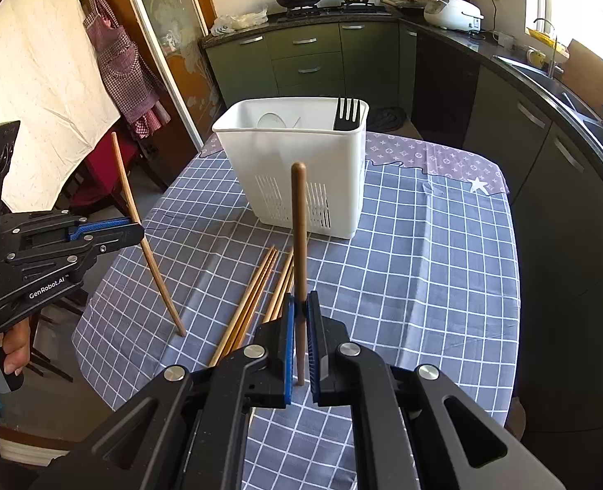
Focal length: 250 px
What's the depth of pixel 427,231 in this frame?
About 29.5 cm.
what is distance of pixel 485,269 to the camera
About 25.5 cm.
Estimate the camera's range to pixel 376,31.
About 113.1 cm.
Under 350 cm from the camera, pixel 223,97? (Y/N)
Y.
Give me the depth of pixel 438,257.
About 27.7 cm.
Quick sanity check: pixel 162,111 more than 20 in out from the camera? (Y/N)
Y.
